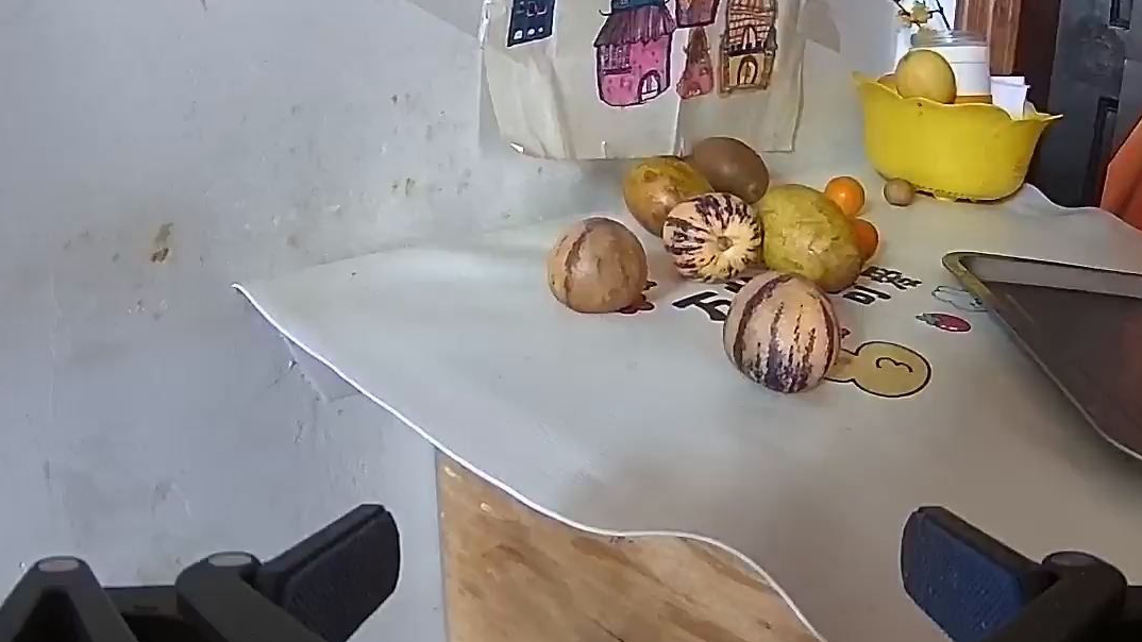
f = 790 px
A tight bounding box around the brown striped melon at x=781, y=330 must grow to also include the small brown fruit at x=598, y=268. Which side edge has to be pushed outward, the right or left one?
left
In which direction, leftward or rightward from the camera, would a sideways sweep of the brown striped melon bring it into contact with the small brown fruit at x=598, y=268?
leftward
